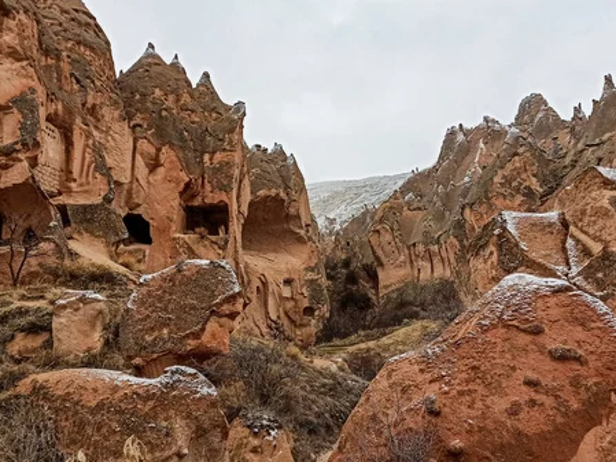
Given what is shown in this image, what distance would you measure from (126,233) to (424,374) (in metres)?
12.2

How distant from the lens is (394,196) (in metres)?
32.7

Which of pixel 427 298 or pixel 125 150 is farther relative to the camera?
pixel 427 298

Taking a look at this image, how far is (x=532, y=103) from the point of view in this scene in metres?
42.0

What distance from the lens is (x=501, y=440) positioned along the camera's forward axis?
150 inches

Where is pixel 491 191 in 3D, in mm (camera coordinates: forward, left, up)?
(23061, -6712, 1451)

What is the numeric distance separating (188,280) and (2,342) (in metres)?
2.76

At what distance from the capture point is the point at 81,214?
574 inches

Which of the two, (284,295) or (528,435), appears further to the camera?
(284,295)

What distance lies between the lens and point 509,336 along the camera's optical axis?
4.28 meters

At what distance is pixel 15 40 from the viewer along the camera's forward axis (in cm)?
1393

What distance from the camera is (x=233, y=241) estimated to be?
61.9 feet

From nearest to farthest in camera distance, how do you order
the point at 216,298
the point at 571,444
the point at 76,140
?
the point at 571,444
the point at 216,298
the point at 76,140

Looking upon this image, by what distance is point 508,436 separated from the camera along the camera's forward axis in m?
3.81

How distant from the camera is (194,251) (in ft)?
57.5

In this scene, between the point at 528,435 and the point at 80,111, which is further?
the point at 80,111

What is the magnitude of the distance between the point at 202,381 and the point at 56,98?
11.6m

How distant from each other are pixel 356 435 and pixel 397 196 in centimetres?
2875

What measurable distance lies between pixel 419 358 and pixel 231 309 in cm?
380

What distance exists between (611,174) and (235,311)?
15.2ft

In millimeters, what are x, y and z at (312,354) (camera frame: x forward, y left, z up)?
(17222, -113, -3341)

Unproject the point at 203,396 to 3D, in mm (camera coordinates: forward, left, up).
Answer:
(5165, 841, -1341)

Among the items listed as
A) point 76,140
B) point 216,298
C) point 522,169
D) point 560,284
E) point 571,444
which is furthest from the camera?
point 522,169
